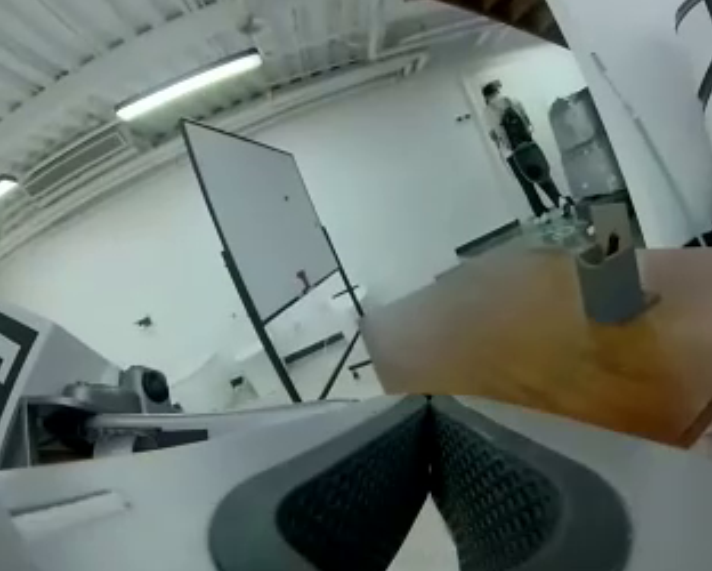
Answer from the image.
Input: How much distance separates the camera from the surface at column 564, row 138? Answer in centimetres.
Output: Roughly 226.4 cm from the viewpoint.
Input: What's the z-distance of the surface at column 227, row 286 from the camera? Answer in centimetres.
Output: Somewhere near 374.3 cm.
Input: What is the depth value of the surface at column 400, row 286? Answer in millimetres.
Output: 3822 mm from the camera.
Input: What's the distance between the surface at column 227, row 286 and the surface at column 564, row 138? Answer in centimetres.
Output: Around 358.7 cm.
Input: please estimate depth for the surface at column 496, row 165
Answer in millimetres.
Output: Somewhere near 3671 mm.
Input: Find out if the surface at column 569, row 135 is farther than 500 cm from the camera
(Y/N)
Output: N
